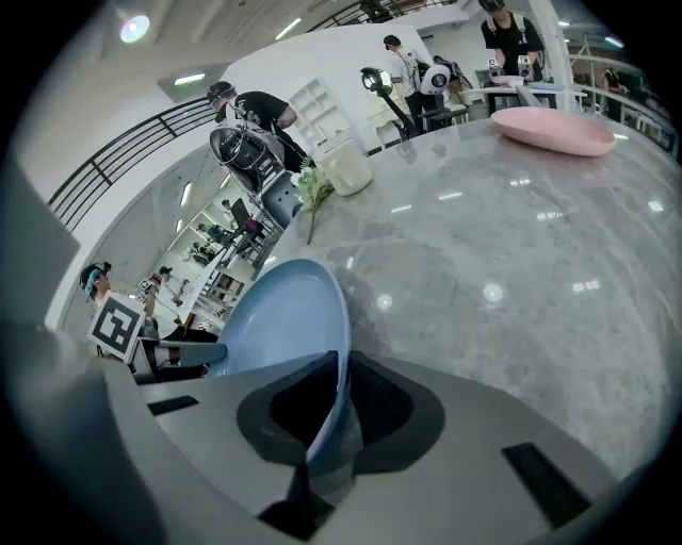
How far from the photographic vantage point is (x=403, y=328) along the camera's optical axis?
0.393 feet

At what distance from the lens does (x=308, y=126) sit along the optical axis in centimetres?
250.9

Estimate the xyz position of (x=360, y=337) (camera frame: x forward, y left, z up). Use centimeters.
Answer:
(13.4, -1.4, -5.6)

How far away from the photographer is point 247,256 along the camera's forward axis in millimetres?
2752

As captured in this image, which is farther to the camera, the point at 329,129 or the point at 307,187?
the point at 329,129

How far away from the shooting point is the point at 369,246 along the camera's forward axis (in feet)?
0.645

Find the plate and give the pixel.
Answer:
[282, 318]

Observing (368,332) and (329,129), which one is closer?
(368,332)

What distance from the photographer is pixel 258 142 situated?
673 mm

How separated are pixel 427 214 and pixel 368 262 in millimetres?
93

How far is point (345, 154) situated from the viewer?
261 mm

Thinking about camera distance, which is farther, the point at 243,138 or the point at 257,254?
the point at 257,254

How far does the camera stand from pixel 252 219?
2.180 metres

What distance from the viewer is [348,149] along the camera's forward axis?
25.9cm

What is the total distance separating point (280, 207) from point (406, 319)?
3.560ft

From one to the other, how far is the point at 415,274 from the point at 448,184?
0.152 m

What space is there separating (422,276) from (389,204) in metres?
0.140

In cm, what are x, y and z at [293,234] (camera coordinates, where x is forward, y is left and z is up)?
(36.9, 12.3, 9.4)
